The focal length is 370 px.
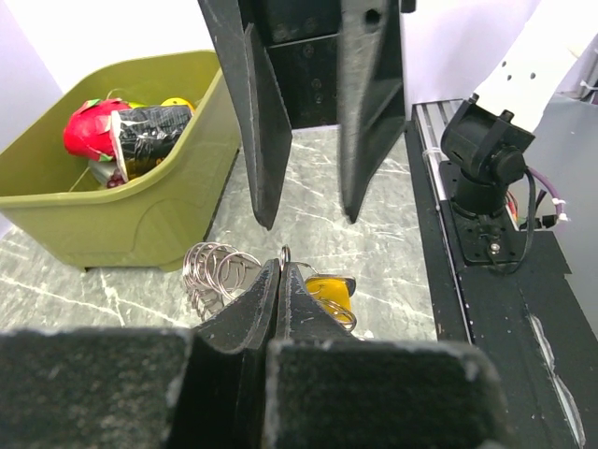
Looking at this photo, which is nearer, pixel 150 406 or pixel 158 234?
pixel 150 406

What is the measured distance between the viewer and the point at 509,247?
0.444m

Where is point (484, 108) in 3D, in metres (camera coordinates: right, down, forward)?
(0.204, -0.129, 0.396)

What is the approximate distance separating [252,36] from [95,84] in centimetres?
62.8

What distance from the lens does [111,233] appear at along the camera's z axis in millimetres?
443

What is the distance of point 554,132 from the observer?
0.593 metres

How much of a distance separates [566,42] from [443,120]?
0.326m

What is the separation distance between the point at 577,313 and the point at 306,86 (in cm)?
38.5

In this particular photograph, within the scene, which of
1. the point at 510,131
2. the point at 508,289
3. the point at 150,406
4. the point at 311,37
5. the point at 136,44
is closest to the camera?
the point at 150,406

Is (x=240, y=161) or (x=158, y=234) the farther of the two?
(x=240, y=161)

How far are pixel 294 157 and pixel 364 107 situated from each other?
52.5 cm

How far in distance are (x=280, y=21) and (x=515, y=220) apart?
1.410 feet

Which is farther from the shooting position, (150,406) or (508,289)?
(508,289)

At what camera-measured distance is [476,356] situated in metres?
0.033

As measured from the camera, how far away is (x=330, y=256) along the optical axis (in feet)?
1.623

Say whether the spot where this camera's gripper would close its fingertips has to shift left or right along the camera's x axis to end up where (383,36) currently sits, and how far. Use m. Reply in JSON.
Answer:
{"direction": "right", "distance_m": 0.040}

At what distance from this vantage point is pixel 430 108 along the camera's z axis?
0.700 meters

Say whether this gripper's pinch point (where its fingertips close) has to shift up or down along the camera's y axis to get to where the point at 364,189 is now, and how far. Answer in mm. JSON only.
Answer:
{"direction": "up", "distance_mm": 33}

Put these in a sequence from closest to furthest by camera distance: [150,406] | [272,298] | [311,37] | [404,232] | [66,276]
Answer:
[150,406] → [272,298] → [311,37] → [404,232] → [66,276]

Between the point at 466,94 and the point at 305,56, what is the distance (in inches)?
24.73

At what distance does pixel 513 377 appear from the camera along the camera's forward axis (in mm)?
353

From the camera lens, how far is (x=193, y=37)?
0.655 metres

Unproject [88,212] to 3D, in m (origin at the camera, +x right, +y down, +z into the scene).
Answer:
(-0.237, -0.016, 0.410)

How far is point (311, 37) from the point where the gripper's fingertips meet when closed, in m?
0.113

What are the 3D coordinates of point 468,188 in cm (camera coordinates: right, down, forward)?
(21.7, -4.9, 46.3)

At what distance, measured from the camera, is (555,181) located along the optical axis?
0.517m

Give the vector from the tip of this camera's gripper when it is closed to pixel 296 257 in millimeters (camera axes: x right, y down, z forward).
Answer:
(4, 24, 353)
